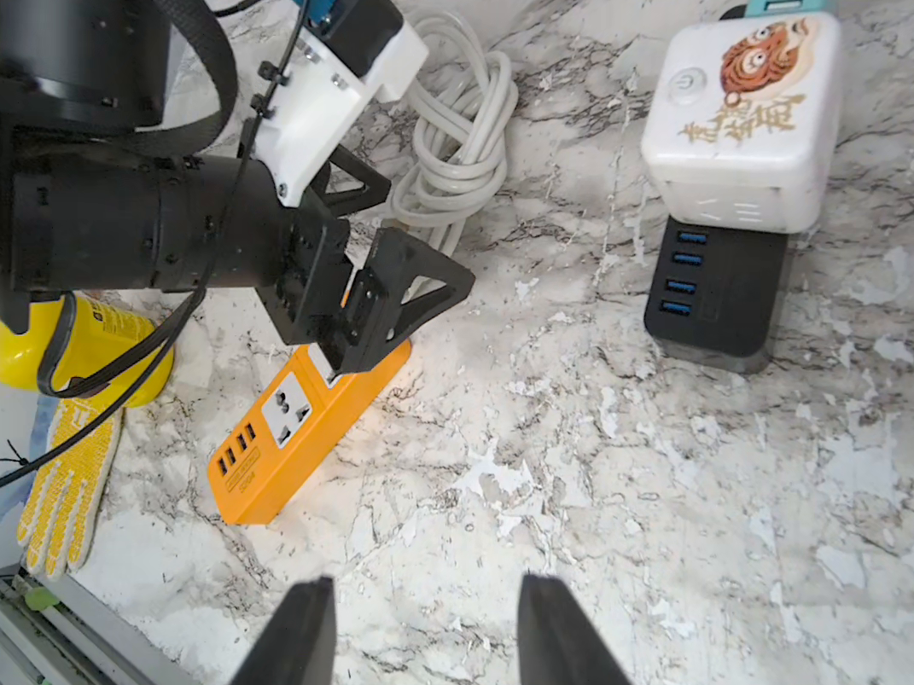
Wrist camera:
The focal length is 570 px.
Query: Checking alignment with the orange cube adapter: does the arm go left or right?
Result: Left
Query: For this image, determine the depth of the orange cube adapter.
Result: 0.359 m
